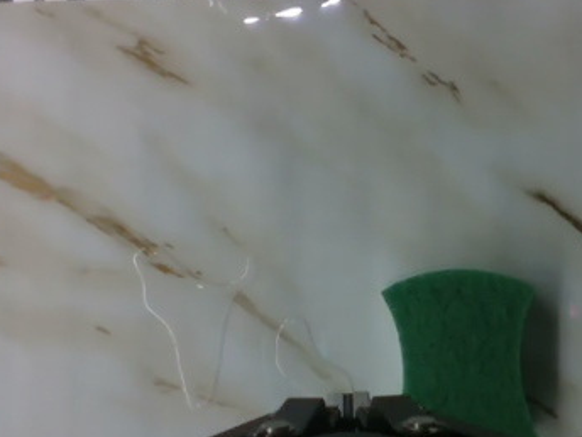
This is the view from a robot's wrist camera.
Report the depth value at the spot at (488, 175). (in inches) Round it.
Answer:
approximately 16 in
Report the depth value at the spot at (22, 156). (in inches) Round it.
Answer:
approximately 17 in
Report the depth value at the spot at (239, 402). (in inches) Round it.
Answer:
approximately 17 in
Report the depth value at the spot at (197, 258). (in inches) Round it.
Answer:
approximately 17 in
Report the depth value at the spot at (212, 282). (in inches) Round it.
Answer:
approximately 17 in
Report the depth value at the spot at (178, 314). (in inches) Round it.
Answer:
approximately 17 in
